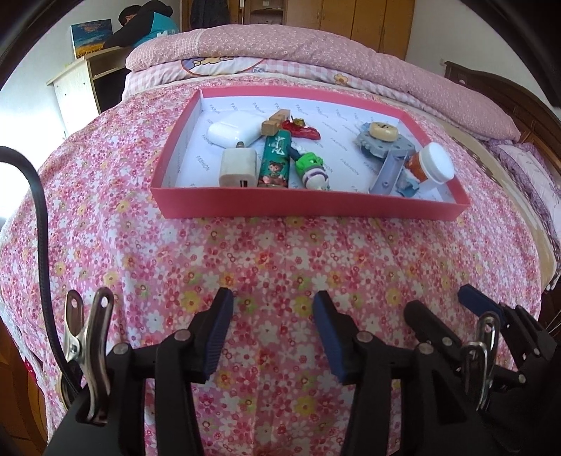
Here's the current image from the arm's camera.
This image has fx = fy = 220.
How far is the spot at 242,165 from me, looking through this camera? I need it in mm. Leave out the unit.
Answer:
138
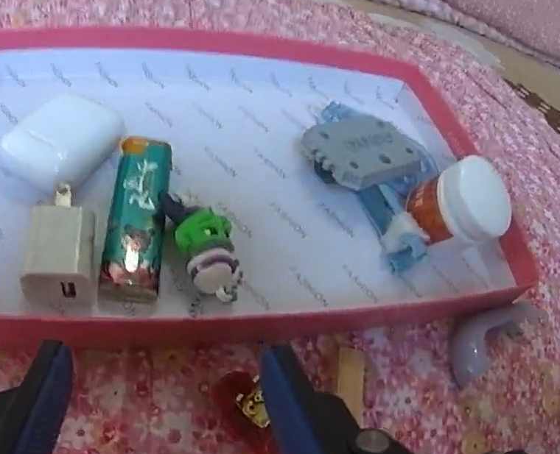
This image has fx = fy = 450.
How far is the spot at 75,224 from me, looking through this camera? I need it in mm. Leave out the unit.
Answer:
145
